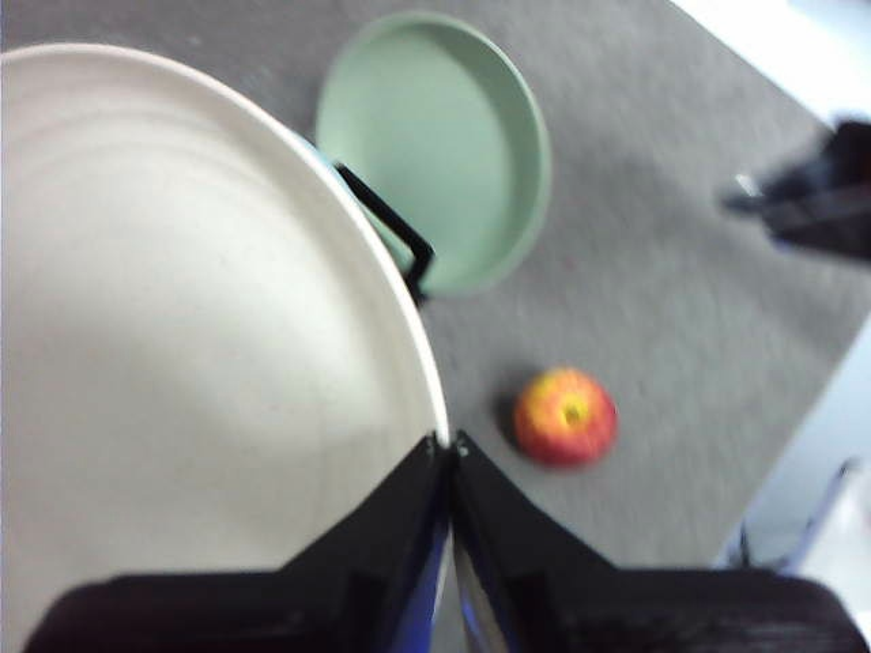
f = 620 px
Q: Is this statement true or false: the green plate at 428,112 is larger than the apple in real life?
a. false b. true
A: b
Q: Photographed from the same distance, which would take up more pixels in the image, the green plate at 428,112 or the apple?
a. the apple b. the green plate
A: b
